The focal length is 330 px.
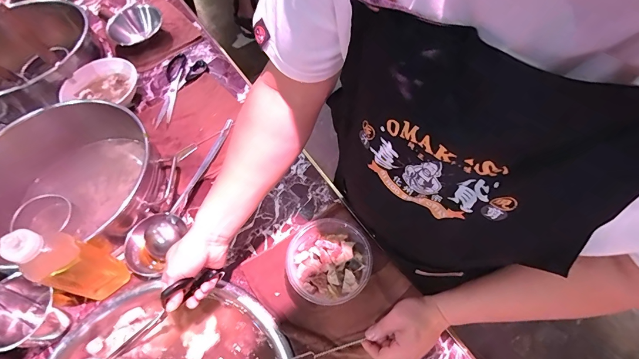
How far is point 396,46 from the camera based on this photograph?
0.25 meters

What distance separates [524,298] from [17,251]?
0.66 meters

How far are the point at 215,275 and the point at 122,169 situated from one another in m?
0.41

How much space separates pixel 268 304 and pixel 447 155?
1.400ft

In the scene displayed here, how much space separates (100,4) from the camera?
1.05 meters

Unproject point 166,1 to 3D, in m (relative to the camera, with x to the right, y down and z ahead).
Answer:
(-0.482, -0.562, 1.046)

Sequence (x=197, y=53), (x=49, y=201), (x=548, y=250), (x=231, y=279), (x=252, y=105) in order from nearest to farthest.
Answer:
1. (x=548, y=250)
2. (x=252, y=105)
3. (x=231, y=279)
4. (x=49, y=201)
5. (x=197, y=53)

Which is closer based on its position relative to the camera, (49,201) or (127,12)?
(49,201)

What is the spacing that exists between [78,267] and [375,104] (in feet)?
1.80

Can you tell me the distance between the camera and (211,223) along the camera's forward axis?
468 mm

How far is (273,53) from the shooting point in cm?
38.4

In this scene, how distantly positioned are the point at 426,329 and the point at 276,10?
17.95 inches

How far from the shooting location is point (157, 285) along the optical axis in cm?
59.8

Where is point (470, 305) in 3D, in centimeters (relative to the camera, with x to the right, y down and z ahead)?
(21.0, 17.5, 46.0)

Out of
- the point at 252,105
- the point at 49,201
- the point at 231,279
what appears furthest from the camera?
the point at 49,201

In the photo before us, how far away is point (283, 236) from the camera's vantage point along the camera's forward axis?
635mm

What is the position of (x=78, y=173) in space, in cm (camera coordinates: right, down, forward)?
(-56.4, -1.3, 77.8)

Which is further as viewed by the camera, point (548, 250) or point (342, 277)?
point (342, 277)

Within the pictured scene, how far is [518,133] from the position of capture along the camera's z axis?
9.40 inches

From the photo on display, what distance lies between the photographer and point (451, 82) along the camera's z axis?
24.5 cm

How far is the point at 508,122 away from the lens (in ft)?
0.78

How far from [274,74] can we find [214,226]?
22.6 centimetres

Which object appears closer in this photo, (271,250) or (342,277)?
(342,277)
